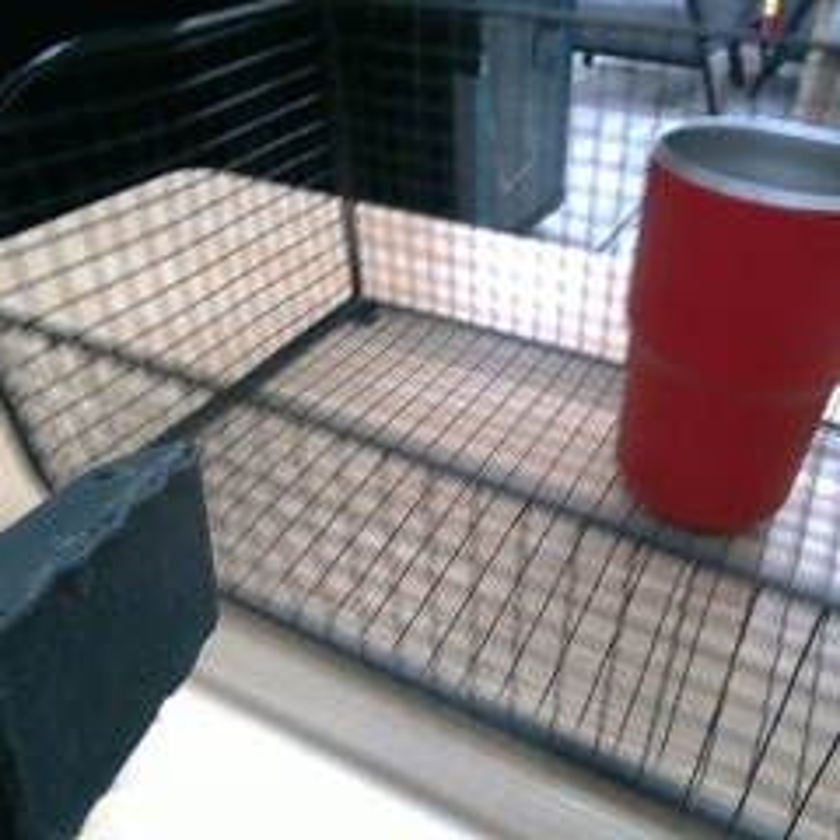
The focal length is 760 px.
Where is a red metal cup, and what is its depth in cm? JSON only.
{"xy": [754, 316], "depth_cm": 22.6}
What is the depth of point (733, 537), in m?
0.30
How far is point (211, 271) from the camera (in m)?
0.49
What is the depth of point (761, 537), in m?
0.30
